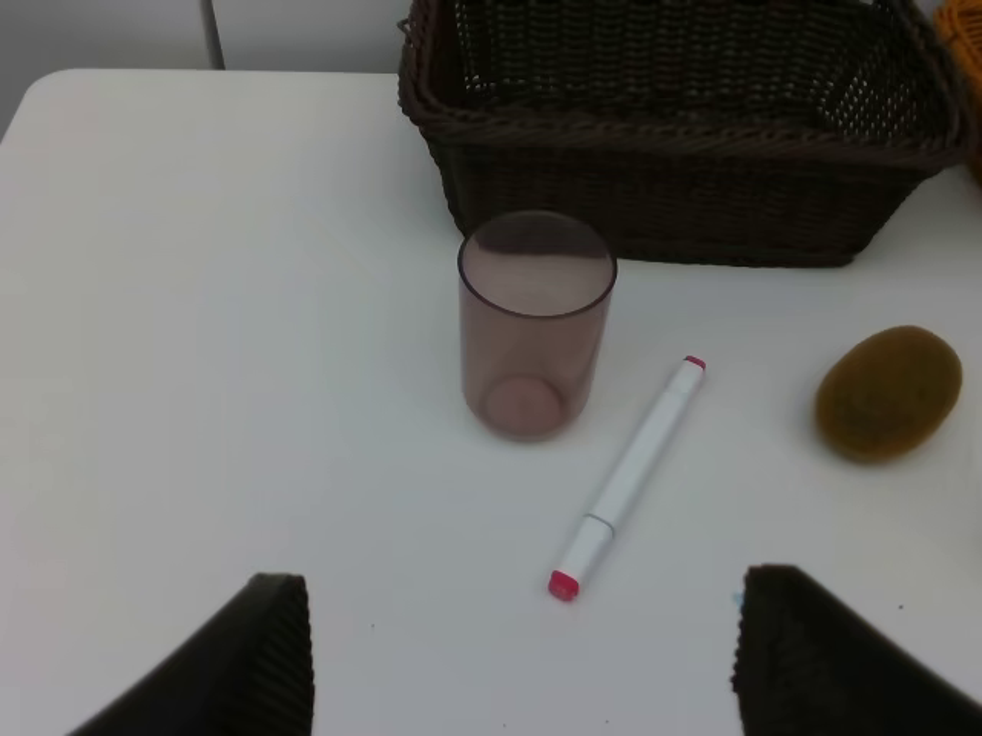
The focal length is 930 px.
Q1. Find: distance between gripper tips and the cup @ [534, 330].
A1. 281 millimeters

